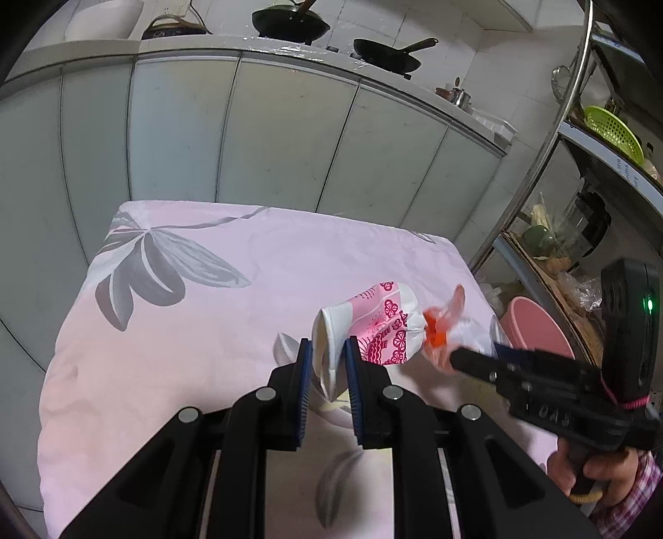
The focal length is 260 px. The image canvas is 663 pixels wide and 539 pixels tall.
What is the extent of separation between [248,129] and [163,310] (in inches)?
29.74

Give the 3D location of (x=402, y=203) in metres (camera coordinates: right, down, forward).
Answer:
(0.313, -0.334, 1.026)

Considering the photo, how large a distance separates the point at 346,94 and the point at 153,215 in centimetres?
73.4

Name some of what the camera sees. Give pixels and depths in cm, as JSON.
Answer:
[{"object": "crushed pink-patterned paper cup", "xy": [369, 328], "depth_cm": 14.2}]

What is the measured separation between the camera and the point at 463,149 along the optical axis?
2.808 ft

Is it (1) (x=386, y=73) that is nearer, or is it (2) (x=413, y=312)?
(2) (x=413, y=312)

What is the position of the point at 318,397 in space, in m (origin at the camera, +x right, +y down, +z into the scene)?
(-0.009, 0.087, 0.178)

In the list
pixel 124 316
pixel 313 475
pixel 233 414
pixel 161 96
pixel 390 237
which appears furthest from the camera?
pixel 161 96

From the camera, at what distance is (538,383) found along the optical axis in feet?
0.329

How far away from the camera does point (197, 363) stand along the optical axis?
163mm

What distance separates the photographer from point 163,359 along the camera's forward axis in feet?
0.505

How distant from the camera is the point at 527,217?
0.525m

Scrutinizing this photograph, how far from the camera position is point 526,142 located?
752mm

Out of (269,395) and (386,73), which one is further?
(386,73)

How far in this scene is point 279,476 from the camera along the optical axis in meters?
0.127

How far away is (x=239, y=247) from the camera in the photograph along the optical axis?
0.257m

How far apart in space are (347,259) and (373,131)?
705 millimetres

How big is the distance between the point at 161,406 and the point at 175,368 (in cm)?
3.1
